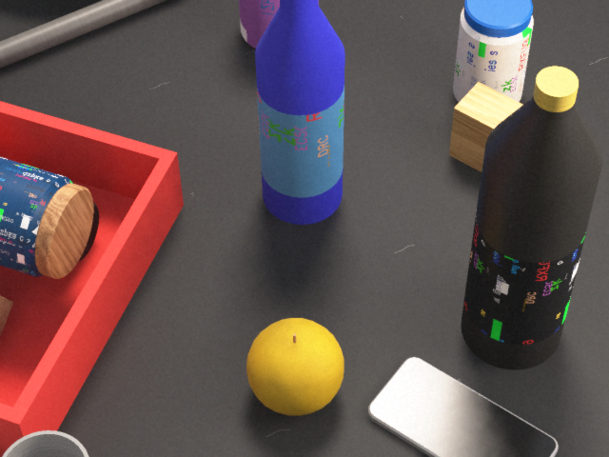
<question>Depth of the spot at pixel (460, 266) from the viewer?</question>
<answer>1.28 meters</answer>
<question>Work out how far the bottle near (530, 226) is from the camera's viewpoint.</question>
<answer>1.06 meters</answer>
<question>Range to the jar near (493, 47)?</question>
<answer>1.32 meters</answer>
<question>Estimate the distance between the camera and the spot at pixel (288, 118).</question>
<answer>1.20 meters</answer>
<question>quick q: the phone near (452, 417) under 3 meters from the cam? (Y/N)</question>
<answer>Y</answer>
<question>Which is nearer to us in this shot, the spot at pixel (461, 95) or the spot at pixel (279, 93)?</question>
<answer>the spot at pixel (279, 93)</answer>
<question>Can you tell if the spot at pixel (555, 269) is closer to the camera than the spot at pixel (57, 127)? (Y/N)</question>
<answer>Y</answer>
